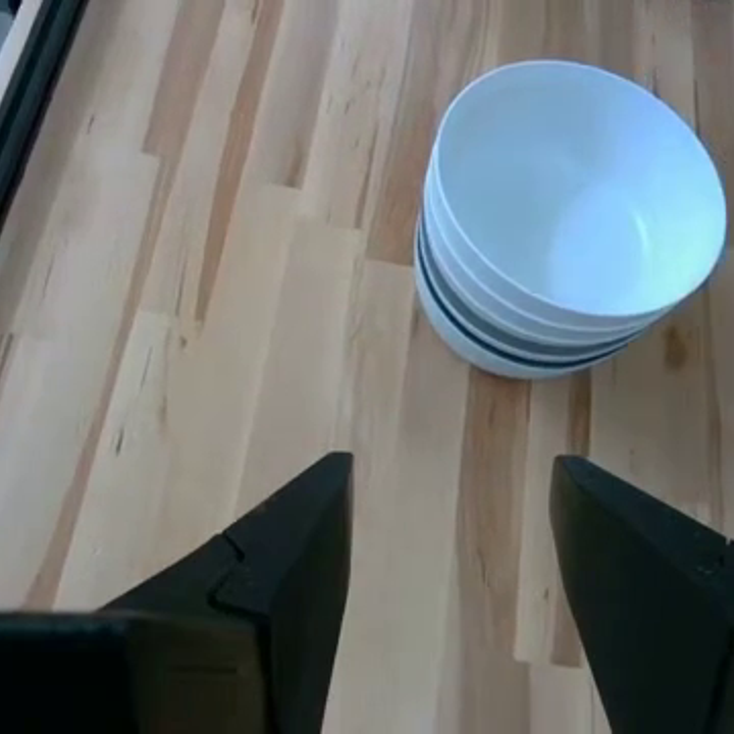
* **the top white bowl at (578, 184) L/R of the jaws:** right
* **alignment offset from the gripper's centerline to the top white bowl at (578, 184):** right by 9cm; up by 3cm
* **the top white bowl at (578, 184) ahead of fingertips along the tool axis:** 30cm
